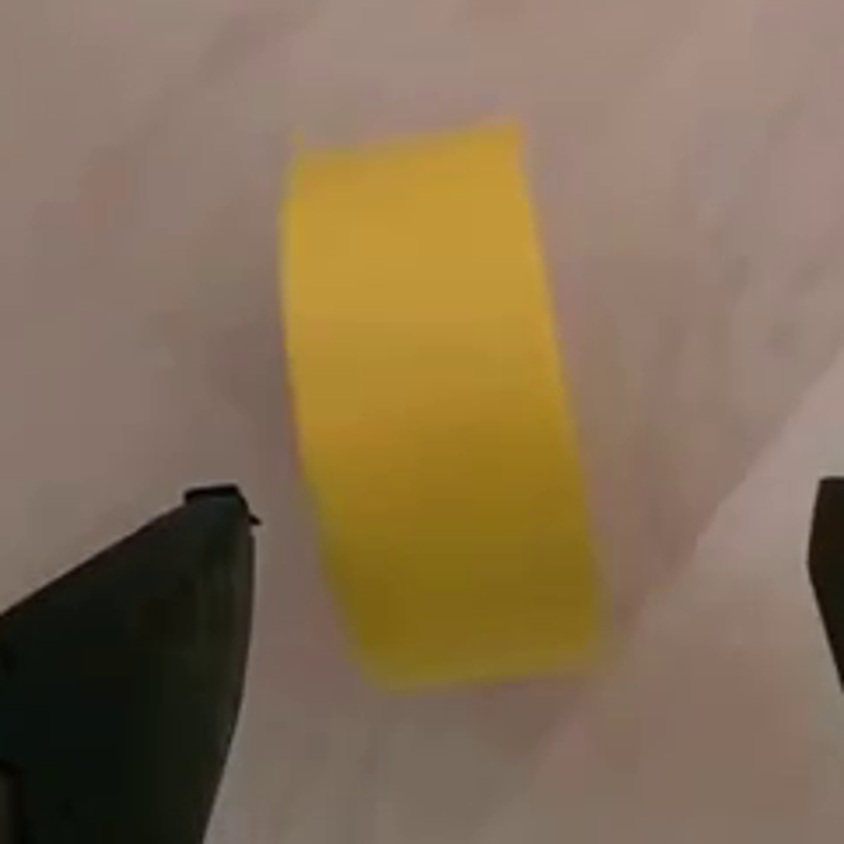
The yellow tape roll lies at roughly 10 centimeters from the camera.
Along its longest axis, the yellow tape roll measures 6 centimeters.
